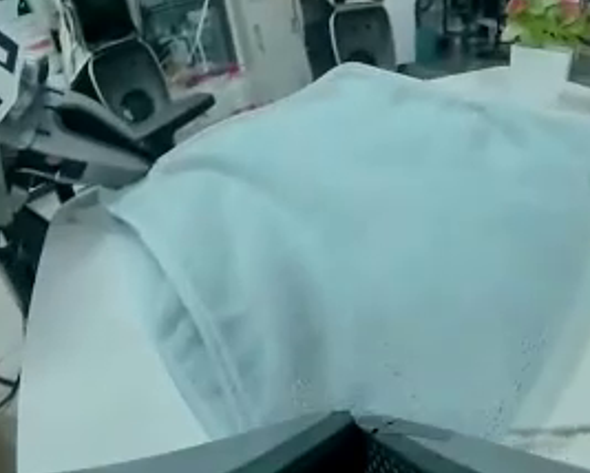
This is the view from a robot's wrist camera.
**Question:** What's the spatial distance between the spot at column 104, row 332 and the spot at column 540, row 277 in millimeters?
**Answer:** Approximately 228 millimeters.

**Question:** Need to know the nearer one: the spot at column 82, row 368 or the spot at column 76, row 440.
**Answer:** The spot at column 76, row 440.

**Question:** Depth to the spot at column 87, row 432, please. Answer in millimeters.
**Answer:** Approximately 125 millimeters.

**Question:** Camera distance of the spot at column 104, row 332 in millimeters?
**Answer:** Approximately 170 millimeters.

**Question:** Not the pixel distance, the real one: how far is the spot at column 76, row 440 from the spot at column 98, row 381 in millimeters?
**Answer:** Approximately 30 millimeters.

**Question:** Compute the norm of the vector from the spot at column 87, row 432 to the spot at column 82, row 368. Answer in millimeters.
**Answer:** Approximately 38 millimeters.

